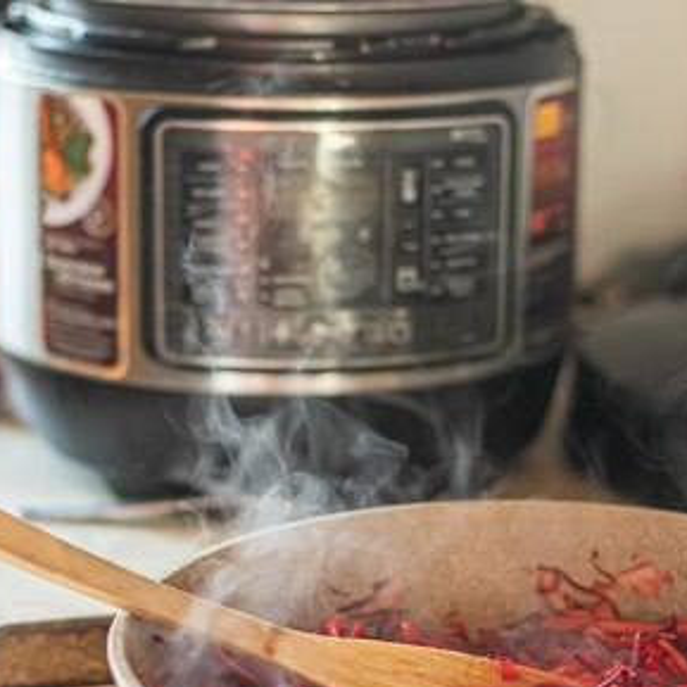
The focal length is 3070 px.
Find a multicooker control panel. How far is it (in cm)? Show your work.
Location: (331, 243)
Edges: (155, 248), (507, 234)
Size in pixels = sqrt((507 - 155)**2 + (248 - 234)**2) = 352 px
True size ~ 15.5 cm
Distance from the camera = focal length * true size / size in pixels = 3070 * 15.5 / 352 = 135.2 cm
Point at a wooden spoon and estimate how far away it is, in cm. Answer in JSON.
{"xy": [331, 664], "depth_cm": 112.0}
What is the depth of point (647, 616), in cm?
121.1
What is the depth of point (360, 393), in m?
1.367
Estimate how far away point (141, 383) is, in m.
1.392
